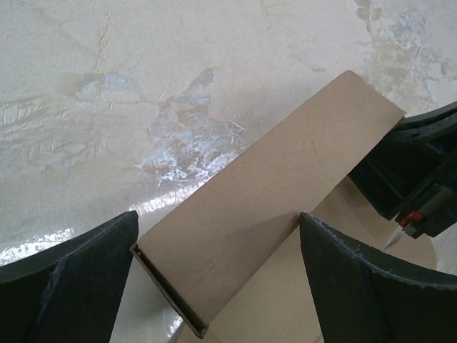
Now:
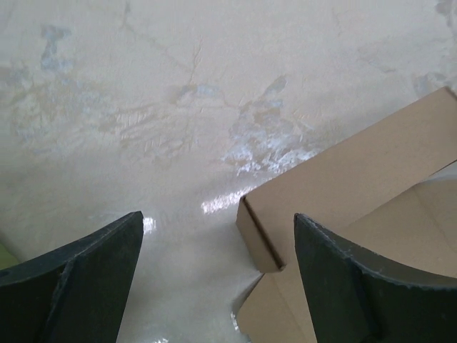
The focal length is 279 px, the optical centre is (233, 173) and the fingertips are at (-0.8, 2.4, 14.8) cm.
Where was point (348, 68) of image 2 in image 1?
[280, 64]
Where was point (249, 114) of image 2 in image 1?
[171, 112]
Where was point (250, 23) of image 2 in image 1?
[171, 5]
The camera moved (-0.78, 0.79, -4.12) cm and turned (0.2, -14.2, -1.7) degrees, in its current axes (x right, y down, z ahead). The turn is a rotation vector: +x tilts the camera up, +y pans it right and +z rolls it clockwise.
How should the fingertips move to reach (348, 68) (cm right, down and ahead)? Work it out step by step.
Match in image 1: (280, 64)
Lens distortion: small, but the point shifts too little to triangulate reliably
Depth ~ 31.0 cm
Right of the camera ~ 13.0 cm
Down from the camera ~ -11.8 cm
Offset = (right, down, depth) - fingertips = (13.0, -11.8, 31.0) - (-0.8, 2.4, 14.8) = (13.8, -14.2, 16.2) cm
Is that point where the fingertips would close? no
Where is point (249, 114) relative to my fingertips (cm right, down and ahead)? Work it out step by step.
Match in image 1: (171, 112)
Lens distortion: small
Corrected for the turn = (171, 112) rotated by (-0.2, 14.2, 1.7) degrees = (243, 114)
Parallax in x = 243 - 249 = -6 px, too small to triangulate
Depth ~ 28.7 cm
Right of the camera = (x - centre x) * depth / focal length = (249 - 233) * 28.7 / 279 = 1.6 cm
Down from the camera = (y - centre y) * depth / focal length = (114 - 173) * 28.7 / 279 = -6.1 cm
Offset = (right, down, depth) - fingertips = (1.6, -6.1, 28.7) - (-0.8, 2.4, 14.8) = (2.4, -8.5, 13.9) cm
Is that point where the fingertips would close? no
